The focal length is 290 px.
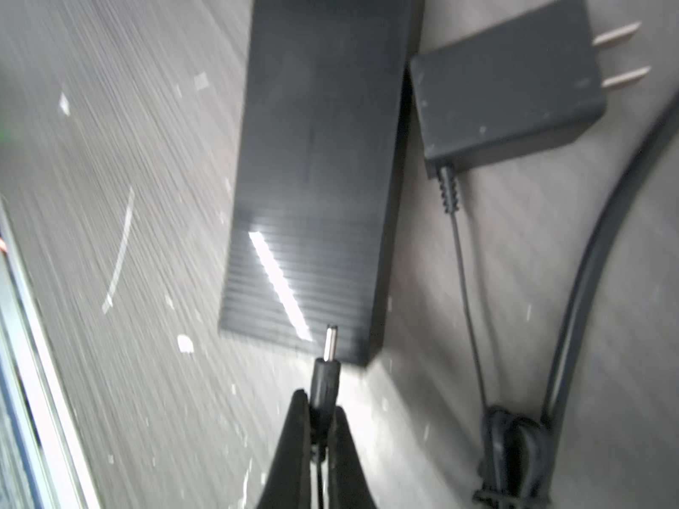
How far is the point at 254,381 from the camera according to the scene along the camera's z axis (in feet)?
0.477

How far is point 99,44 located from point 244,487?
278 mm

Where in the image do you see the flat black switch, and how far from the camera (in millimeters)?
(317, 153), 110 millimeters

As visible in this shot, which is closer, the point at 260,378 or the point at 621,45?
the point at 621,45

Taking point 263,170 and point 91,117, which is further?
point 91,117

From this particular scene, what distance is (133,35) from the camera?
0.595ft

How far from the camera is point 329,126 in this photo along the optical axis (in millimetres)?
109

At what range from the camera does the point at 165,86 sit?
0.171 m

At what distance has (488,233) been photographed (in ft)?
0.364

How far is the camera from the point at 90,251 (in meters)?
0.193

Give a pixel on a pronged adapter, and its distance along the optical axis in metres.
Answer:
(507,88), 0.088 metres

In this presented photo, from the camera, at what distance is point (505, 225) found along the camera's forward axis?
109mm

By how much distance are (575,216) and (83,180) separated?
28.1 cm

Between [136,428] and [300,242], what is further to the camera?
[136,428]

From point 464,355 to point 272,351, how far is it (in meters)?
0.088

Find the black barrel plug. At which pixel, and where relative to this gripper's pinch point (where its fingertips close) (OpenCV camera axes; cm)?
[328, 370], offset (0.0, -2.0, -1.3)

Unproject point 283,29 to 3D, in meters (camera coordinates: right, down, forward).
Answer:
(-0.023, -0.086, 0.116)

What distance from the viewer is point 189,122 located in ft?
0.537

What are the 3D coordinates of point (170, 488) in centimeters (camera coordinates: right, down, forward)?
(-9.9, 12.8, 16.4)

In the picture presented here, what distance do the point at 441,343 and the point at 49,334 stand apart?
27.5cm
